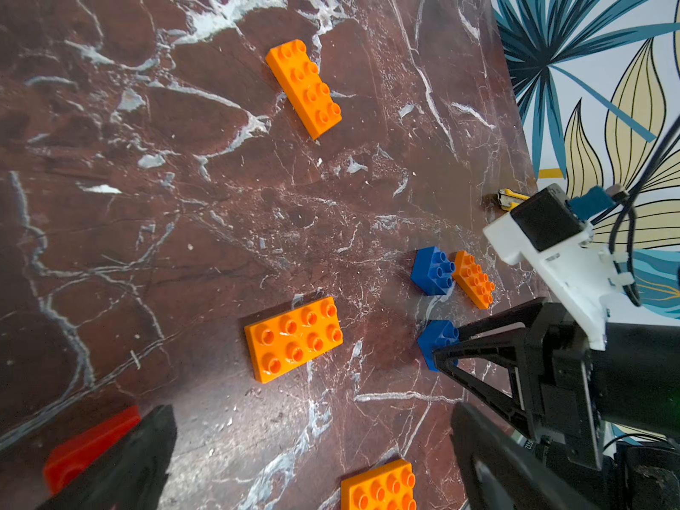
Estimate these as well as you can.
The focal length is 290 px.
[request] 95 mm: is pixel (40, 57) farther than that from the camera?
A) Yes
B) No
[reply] A
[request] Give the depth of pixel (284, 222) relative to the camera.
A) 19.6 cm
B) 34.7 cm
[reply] A
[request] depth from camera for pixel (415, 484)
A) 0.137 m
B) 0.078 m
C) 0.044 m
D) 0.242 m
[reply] D
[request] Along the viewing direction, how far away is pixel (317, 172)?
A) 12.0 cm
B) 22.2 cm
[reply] B
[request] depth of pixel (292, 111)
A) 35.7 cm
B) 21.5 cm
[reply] B
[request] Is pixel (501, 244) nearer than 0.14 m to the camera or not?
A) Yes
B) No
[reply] B
